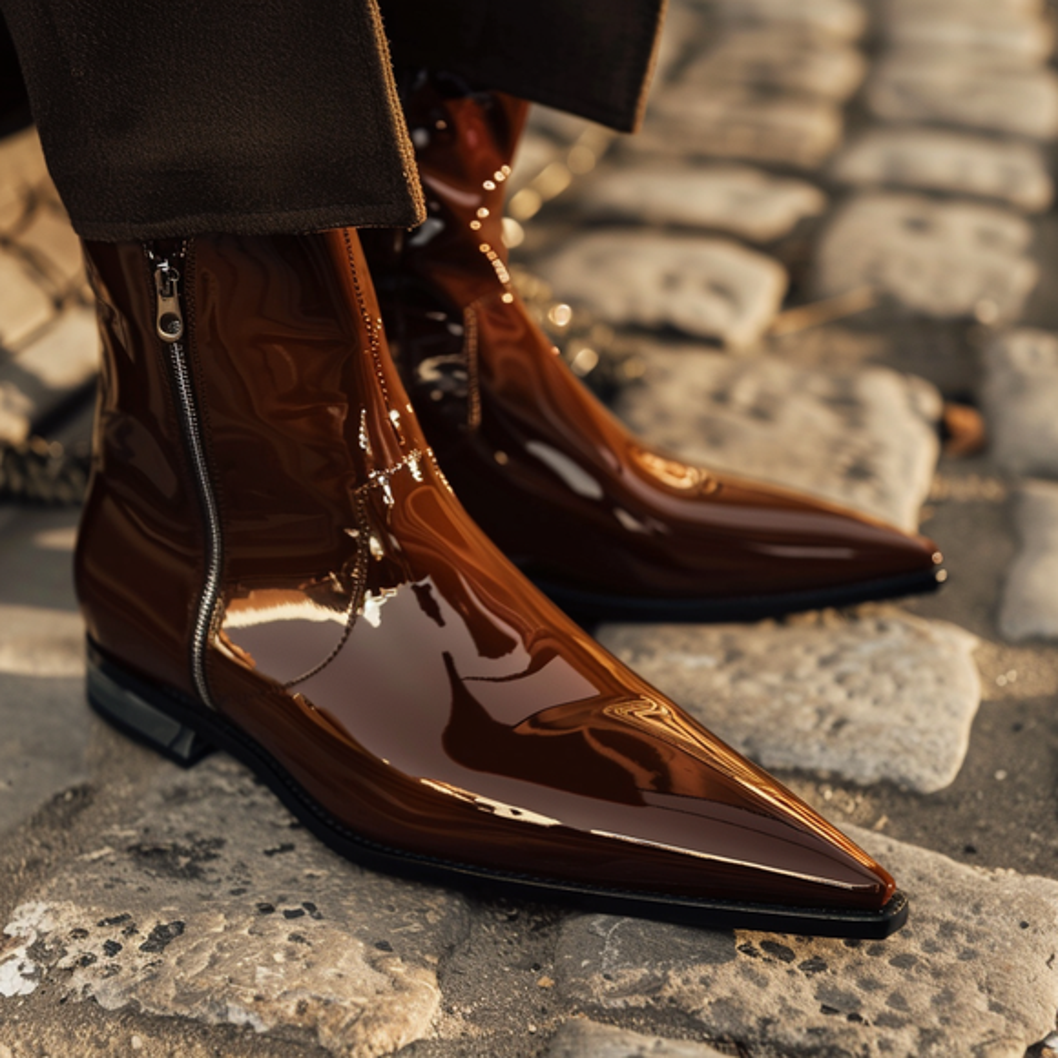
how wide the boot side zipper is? ~0.006 m
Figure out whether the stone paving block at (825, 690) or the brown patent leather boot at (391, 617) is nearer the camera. the brown patent leather boot
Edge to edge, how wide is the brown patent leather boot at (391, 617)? ~0.107 m
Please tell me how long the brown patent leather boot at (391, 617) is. ~0.338 m
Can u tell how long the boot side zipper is ~0.145 m
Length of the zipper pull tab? ~0.026 m
